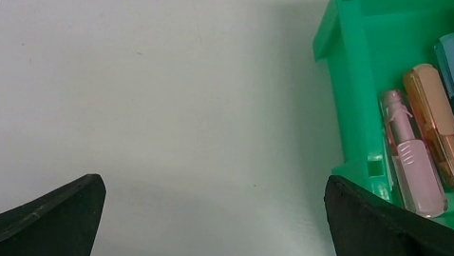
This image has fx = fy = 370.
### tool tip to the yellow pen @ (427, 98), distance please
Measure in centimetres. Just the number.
16.5

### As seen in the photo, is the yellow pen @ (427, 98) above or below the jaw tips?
above

